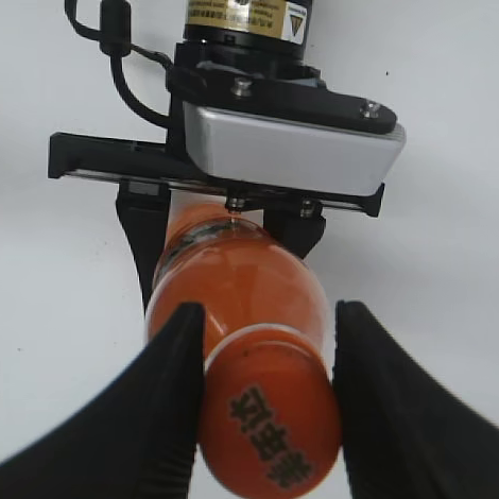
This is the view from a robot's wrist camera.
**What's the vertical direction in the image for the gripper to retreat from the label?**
Down

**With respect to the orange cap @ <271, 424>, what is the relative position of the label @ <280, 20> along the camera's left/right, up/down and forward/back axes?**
Right by 0.003 meters, up by 0.130 meters, forward by 0.117 meters

